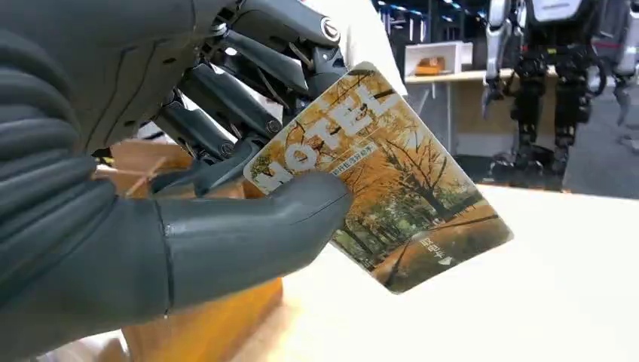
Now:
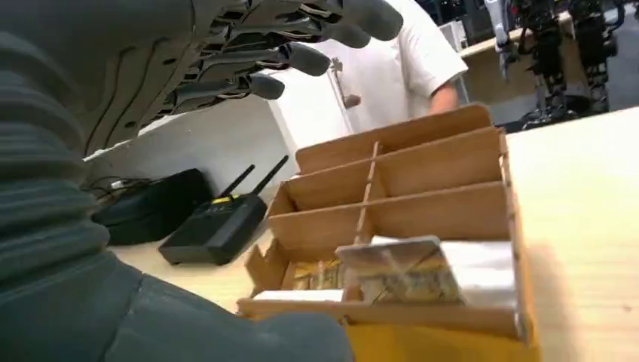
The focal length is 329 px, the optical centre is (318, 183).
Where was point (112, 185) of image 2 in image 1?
hidden
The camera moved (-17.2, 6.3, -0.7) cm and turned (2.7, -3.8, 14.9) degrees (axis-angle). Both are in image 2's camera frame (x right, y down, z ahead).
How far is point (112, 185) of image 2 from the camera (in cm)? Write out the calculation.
In image 1: hidden, so can't triangulate
Estimated depth ≈ 100.6 cm
